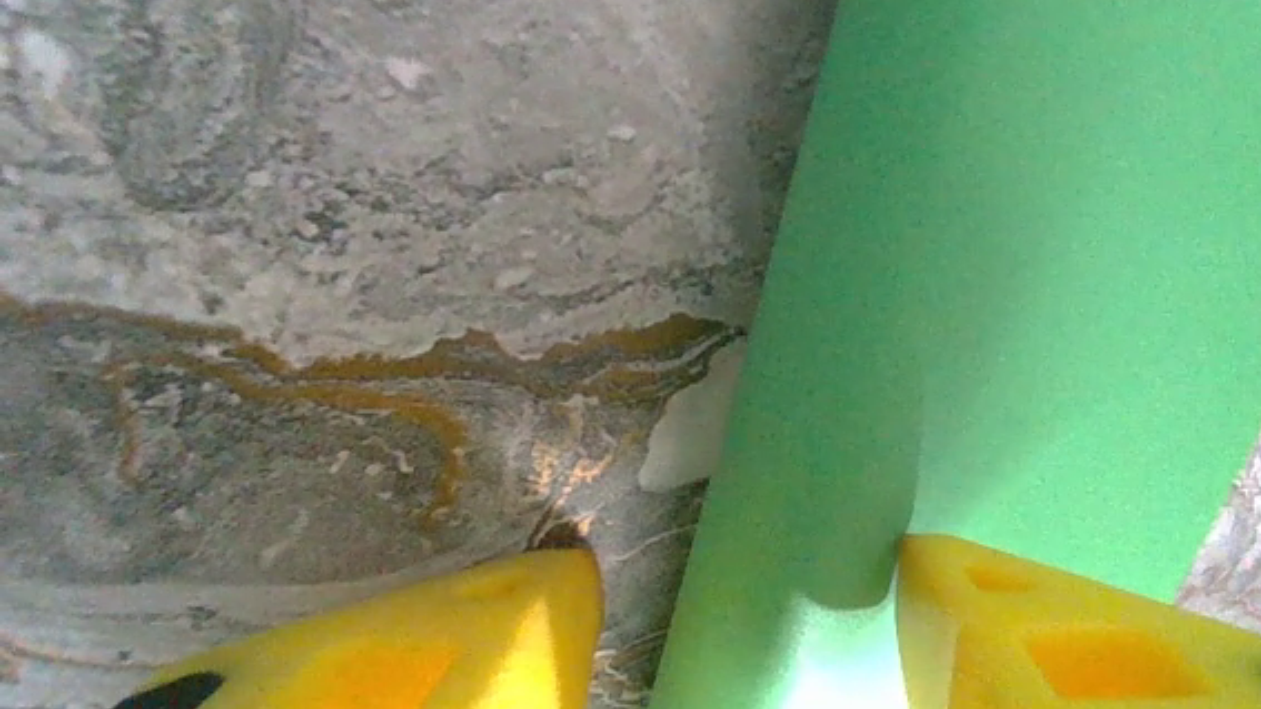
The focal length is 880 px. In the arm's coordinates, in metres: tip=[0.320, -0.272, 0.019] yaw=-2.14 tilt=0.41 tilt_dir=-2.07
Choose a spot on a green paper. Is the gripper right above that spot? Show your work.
Green paper: pixel (1115, 112)
Going straight down, the gripper lands at: (733, 582)
Error right in the image: about 0.037 m
Error up in the image: about 0.048 m
Image right, in the arm's axes = (cos(yaw), sin(yaw)) = (cos(-2.14), sin(-2.14)) = (-0.539, -0.842)
Image up, in the arm's axes = (-sin(yaw), cos(yaw)) = (0.842, -0.539)
Move = error right * image right + error up * image up = 0.037 * (-0.539, -0.842) + 0.048 * (0.842, -0.539) = (0.020, -0.057) m
Target = tip + move = (0.320, -0.272) + (0.020, -0.057) = (0.340, -0.329) m
Length of the move = sqrt(0.020^2 + (-0.057)^2) = 0.060 m
Lined up (within 0.02 m)? 0.060 >= 0.02, so no
